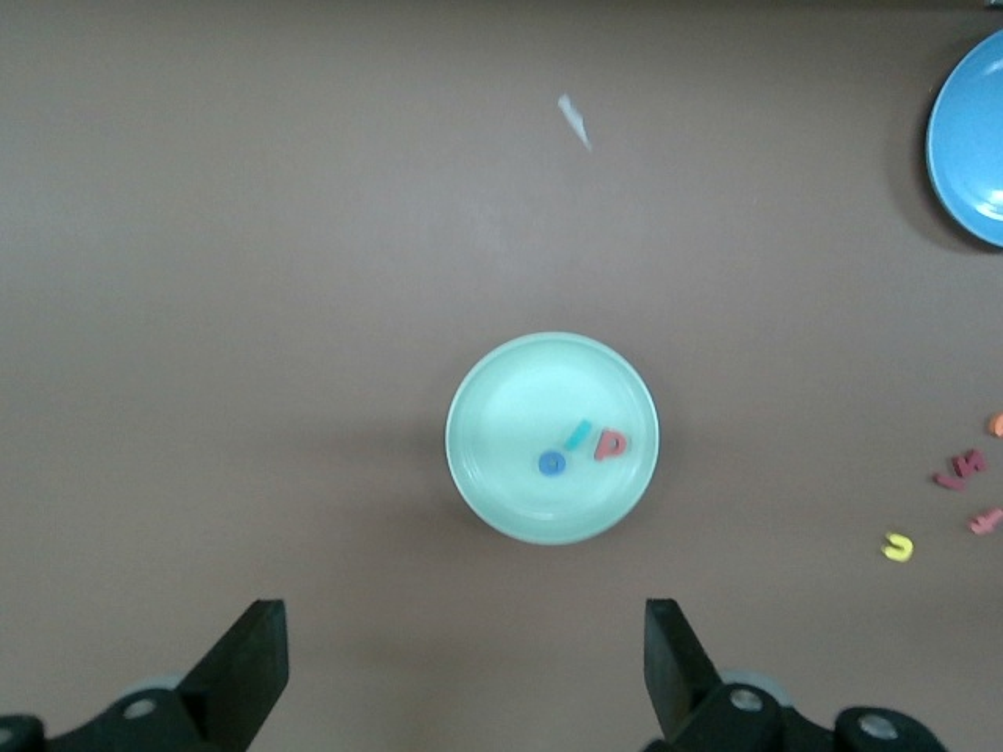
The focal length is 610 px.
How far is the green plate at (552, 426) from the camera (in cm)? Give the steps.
True size ≈ 19.6 cm
Edge pixels: (445, 437), (657, 437)
Size in the image = 657 - 445 = 212 px
Depth = focal length · true size / size in the image = 610 · 19.6 / 212 = 56.4 cm
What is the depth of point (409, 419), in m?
0.586
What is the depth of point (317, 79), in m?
0.550
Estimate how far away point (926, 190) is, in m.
0.563
